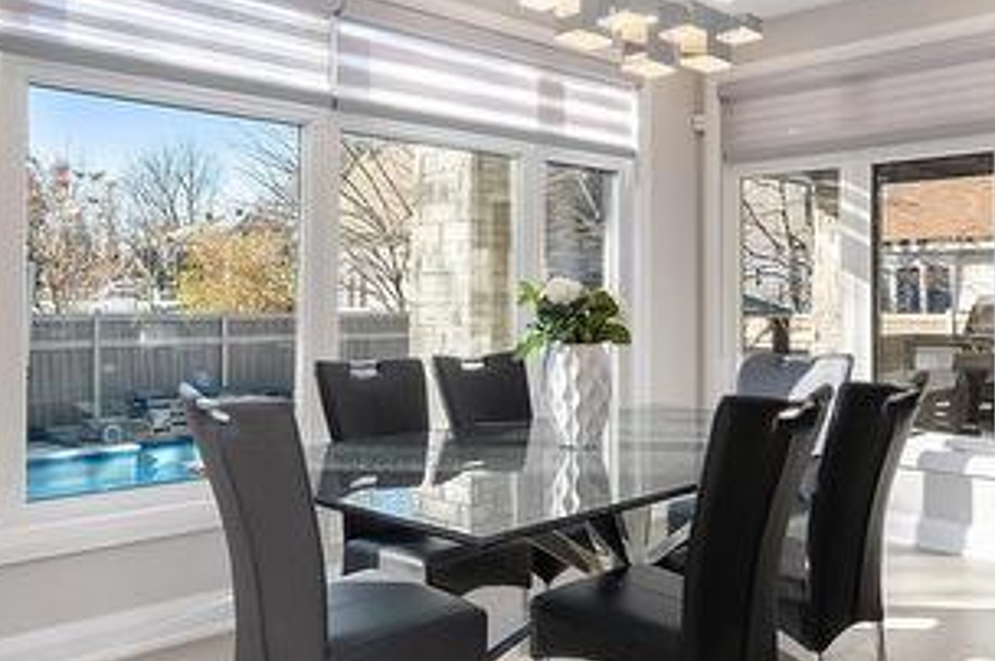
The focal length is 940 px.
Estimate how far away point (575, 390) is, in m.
3.012
